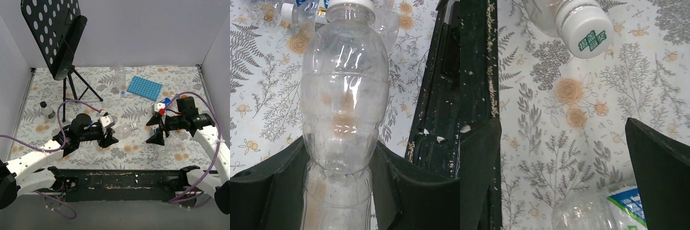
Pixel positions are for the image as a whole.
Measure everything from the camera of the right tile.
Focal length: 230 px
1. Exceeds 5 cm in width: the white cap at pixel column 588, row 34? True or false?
false
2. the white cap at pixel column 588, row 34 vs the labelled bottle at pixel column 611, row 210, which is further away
the labelled bottle
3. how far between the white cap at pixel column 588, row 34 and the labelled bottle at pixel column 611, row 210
19.3 cm
